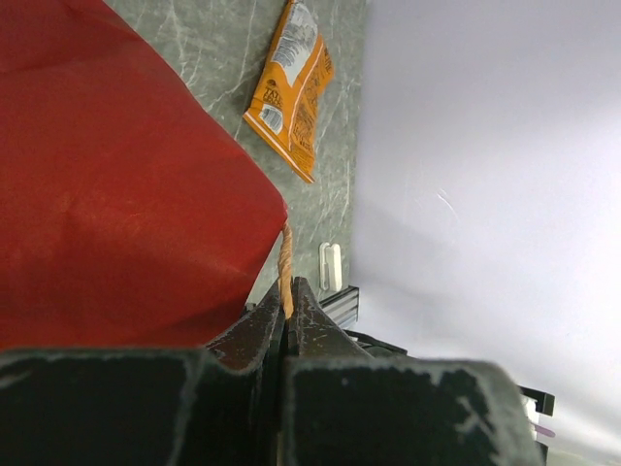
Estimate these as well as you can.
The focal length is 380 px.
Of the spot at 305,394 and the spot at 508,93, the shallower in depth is the spot at 305,394.
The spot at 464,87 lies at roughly 0.80 metres from the camera.
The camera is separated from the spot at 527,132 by 0.75 metres.
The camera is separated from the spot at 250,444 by 0.06 metres.
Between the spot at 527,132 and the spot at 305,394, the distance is 0.87 metres.
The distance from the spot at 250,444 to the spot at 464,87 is 0.88 metres.
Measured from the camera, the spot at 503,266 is 0.80 metres away.
